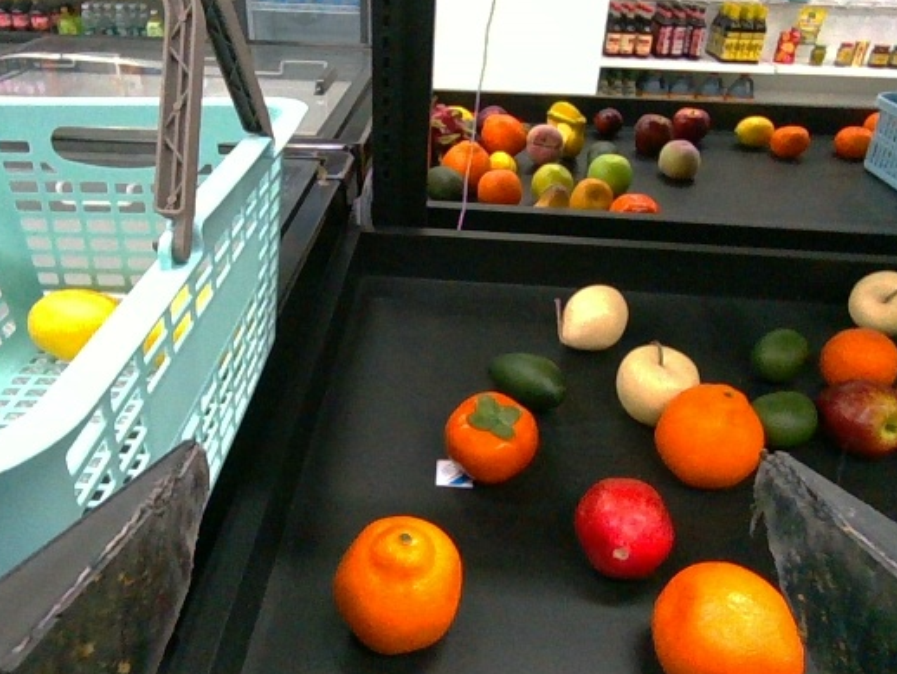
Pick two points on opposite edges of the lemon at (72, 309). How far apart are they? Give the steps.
Actual size ≈ 5.7 cm
Edges: (40, 347), (90, 289)
Size in the image = √((90 - 40)² + (347 - 289)²) = 77 px
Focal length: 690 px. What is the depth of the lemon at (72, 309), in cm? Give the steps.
Depth = focal length × actual size / size in the image = 690 × 5.7 / 77 = 51.1 cm
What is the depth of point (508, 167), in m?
1.289
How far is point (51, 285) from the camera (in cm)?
56.4
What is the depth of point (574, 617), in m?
0.532
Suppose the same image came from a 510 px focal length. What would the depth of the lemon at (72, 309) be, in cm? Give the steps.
Depth = focal length × actual size / size in the image = 510 × 5.7 / 77 = 37.8 cm
